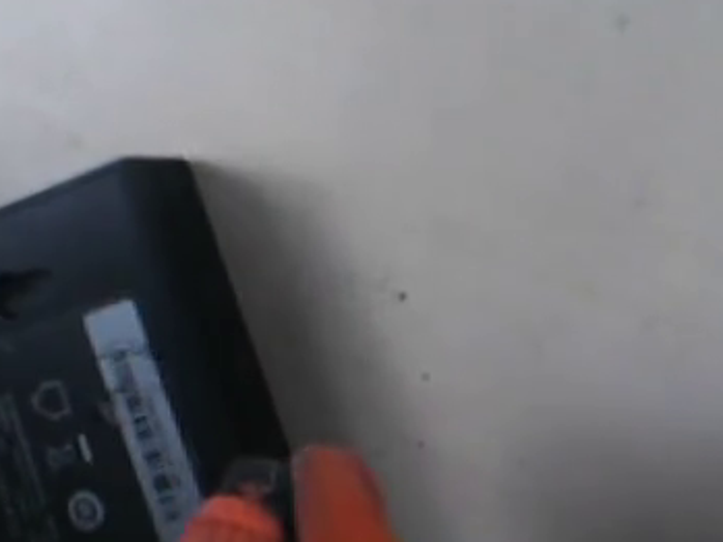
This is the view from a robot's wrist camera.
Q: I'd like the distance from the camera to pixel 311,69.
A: 167 mm.
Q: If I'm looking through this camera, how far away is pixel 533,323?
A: 160 mm.
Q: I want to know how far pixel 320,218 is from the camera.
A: 168 mm.
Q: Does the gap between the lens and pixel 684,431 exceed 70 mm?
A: Yes.
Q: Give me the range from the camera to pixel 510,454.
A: 162 mm.
